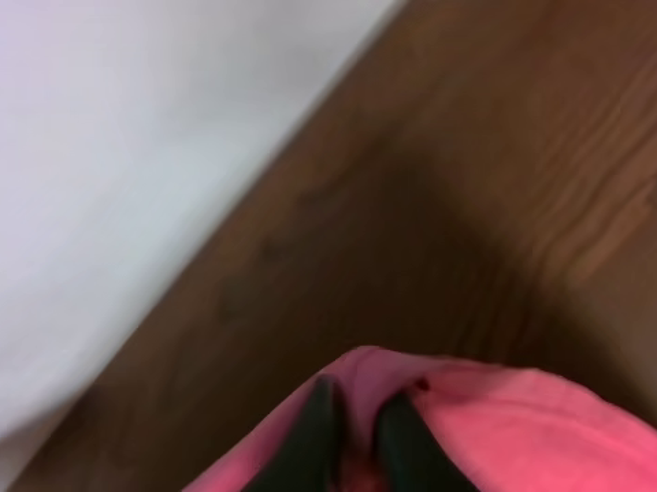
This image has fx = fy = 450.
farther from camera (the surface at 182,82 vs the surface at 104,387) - The surface at 104,387.
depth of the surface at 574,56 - 403 mm.
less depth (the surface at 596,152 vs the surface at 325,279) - The surface at 596,152.
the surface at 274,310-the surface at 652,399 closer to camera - The surface at 652,399.
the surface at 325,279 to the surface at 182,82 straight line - 235 mm.
